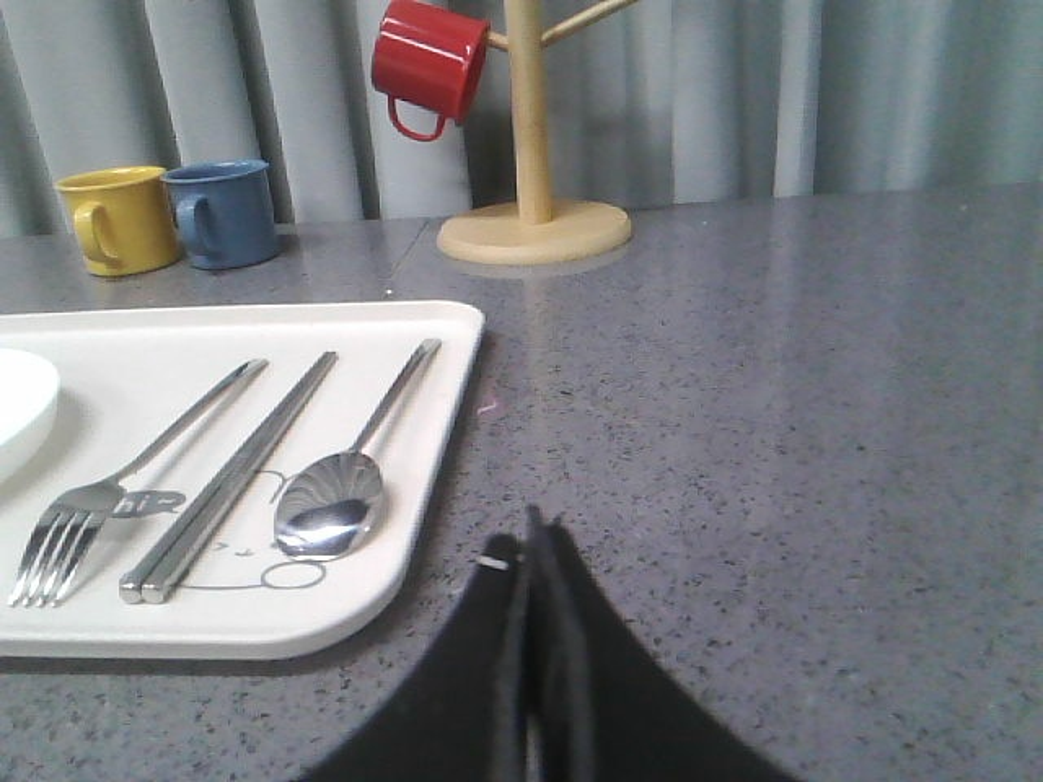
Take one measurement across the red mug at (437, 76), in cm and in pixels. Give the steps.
Actual size: about 7.4 cm
Opposite edges: (371, 57), (476, 88)
Size in pixels = sqrt((476 - 371)^2 + (88 - 57)^2) = 109 px
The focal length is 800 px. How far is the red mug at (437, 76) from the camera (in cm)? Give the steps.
Depth = focal length * actual size / size in pixels = 800 * 7.4 / 109 = 54.3 cm
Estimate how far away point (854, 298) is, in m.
0.45
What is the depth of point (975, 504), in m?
0.27
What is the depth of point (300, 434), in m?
0.35
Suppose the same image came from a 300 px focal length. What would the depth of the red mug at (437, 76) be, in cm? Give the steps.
Depth = focal length * actual size / size in pixels = 300 * 7.4 / 109 = 20.4 cm
